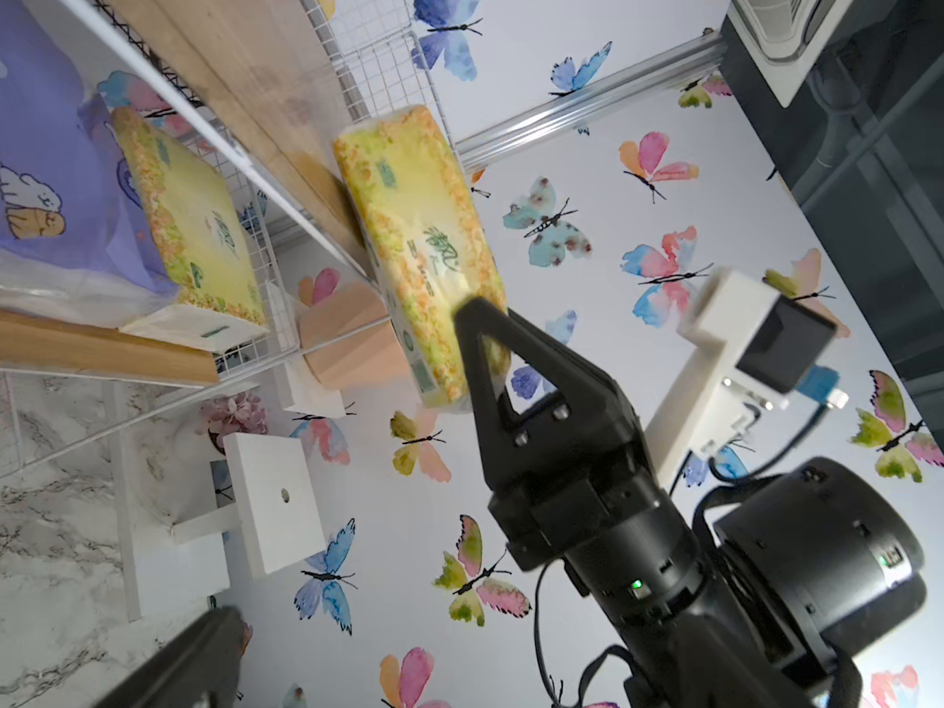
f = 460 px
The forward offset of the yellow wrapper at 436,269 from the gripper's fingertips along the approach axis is 13.7 cm.
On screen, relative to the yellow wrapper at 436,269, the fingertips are lower.
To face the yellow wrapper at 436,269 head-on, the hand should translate 1.0 cm to the left and 3.5 cm up.
